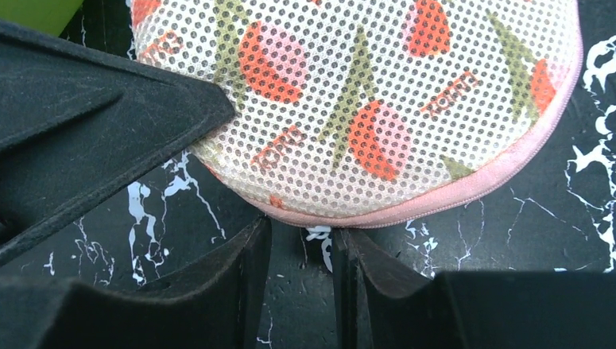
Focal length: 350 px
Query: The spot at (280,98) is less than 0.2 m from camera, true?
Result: yep
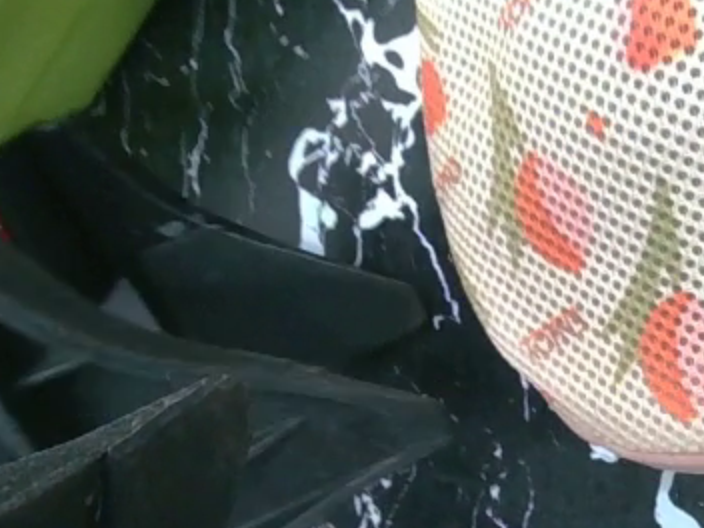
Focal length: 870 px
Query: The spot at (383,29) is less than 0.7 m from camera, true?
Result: yep
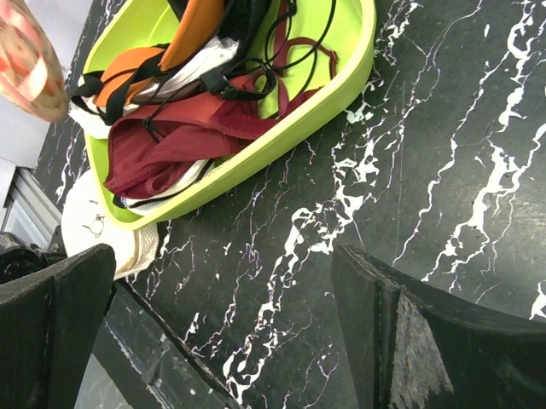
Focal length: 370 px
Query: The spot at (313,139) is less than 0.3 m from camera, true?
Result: nope
